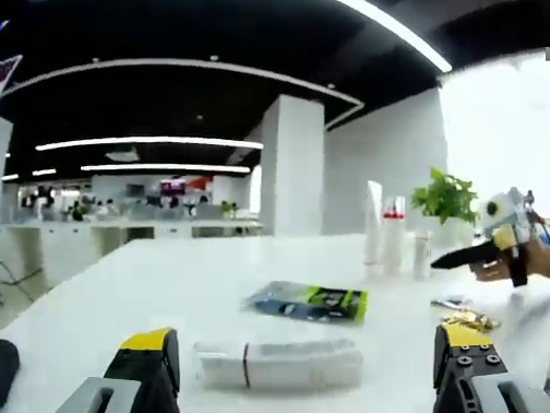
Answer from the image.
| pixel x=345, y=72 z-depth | 284 centimetres |
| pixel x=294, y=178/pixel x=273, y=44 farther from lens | pixel x=294, y=178 |
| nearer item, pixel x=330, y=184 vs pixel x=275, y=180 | pixel x=275, y=180 |
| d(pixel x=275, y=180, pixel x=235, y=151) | 286 centimetres |
